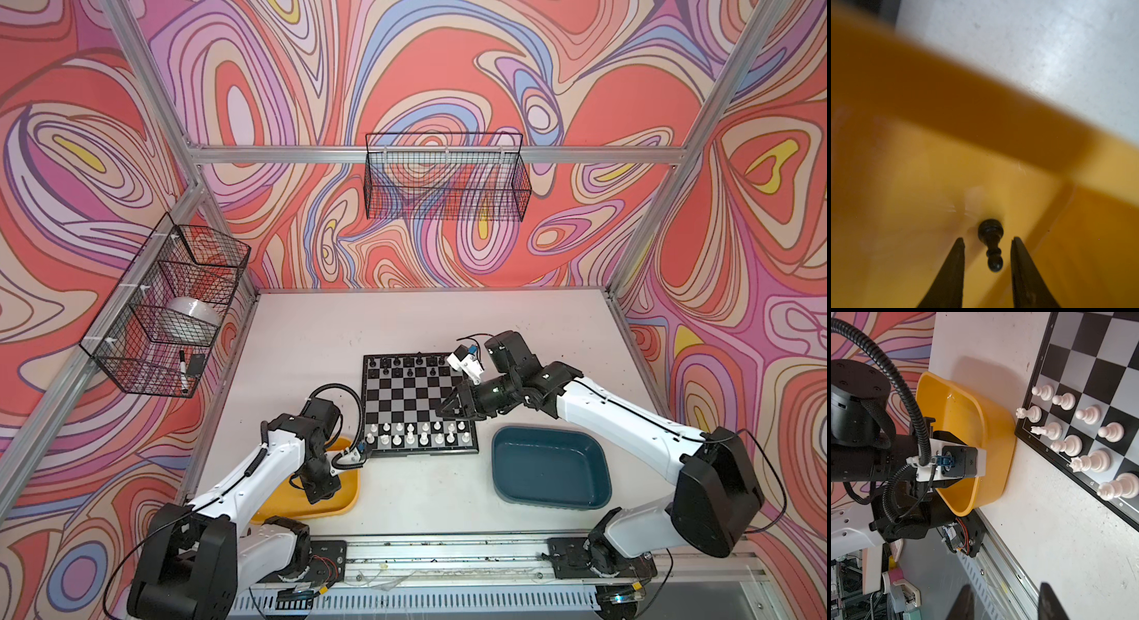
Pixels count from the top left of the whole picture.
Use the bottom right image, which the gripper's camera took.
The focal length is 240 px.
(1) Does the yellow tray at (x=968, y=418) or the spot at pixel (x=1048, y=313) sit farther from the camera?
1: the spot at pixel (x=1048, y=313) 2: the yellow tray at (x=968, y=418)
Solution: 2: the yellow tray at (x=968, y=418)
(2) how much further is the spot at pixel (x=835, y=476) than the spot at pixel (x=1136, y=614) from the cam
1: 6.0 centimetres 2: 12.9 centimetres
Solution: 1: 6.0 centimetres
(3) How far is the spot at pixel (x=1131, y=483) from me, looking through this camera?
1: 32.8 centimetres 2: 11.1 centimetres 3: 6.5 centimetres 4: 19.1 centimetres
Solution: 4: 19.1 centimetres
(4) What is the Euclidean distance between the spot at pixel (x=1103, y=378) and the yellow tray at (x=968, y=418)?
1: 26.6 centimetres 2: 10.0 centimetres 3: 16.3 centimetres 4: 43.3 centimetres
Solution: 1: 26.6 centimetres
(5) Compare the spot at pixel (x=1103, y=378) with the spot at pixel (x=1060, y=506): which one is closer to the camera?
1: the spot at pixel (x=1103, y=378) 2: the spot at pixel (x=1060, y=506)
Solution: 1: the spot at pixel (x=1103, y=378)
(6) How far is the spot at pixel (x=1020, y=388) located from the spot at pixel (x=1131, y=483)?
1: 19.2 centimetres 2: 13.4 centimetres
Solution: 1: 19.2 centimetres
(7) At what distance from the camera does the spot at pixel (x=1020, y=388) appear?
1: 32.9 centimetres 2: 50.8 centimetres
Solution: 1: 32.9 centimetres
